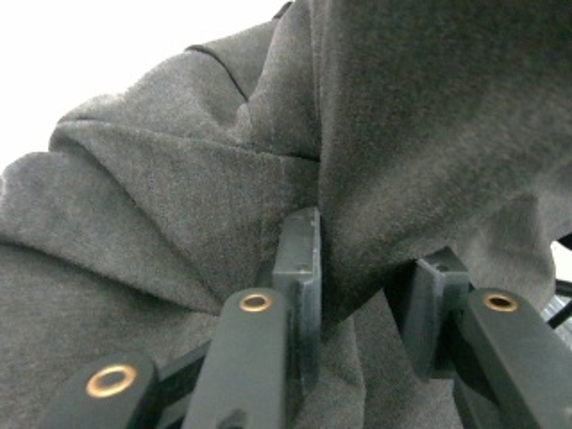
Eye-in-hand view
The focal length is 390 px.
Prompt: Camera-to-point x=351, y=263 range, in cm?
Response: Approximately 9.5cm

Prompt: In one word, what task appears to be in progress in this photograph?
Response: Folding

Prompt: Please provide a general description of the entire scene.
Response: A large piece of dark grey fabric, bunched into folds, fills most of the view. Dark gripper parts with brass-coloured round fittings extend from the lower edge and meet the fabric. The background at the upper left is plain and bright white.

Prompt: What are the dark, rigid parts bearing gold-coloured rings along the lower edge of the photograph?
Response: They are parts of a gripper.

